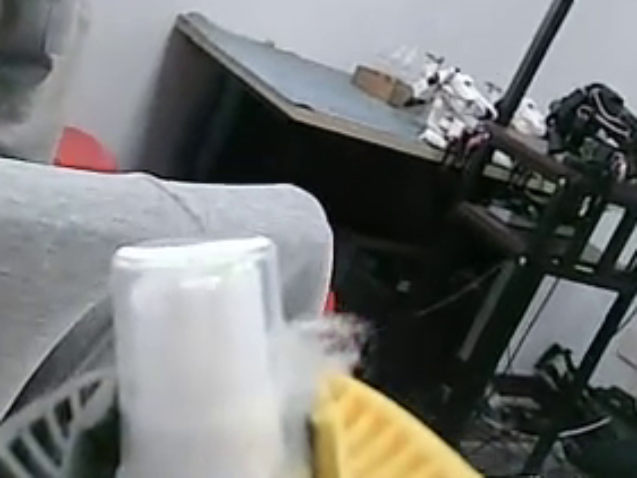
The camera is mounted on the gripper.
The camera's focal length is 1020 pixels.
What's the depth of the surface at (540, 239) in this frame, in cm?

202.6

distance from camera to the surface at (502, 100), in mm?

2210

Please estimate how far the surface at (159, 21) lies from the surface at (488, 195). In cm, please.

81.3

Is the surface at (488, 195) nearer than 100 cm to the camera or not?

no

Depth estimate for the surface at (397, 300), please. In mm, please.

2327

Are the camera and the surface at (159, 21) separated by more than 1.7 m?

yes

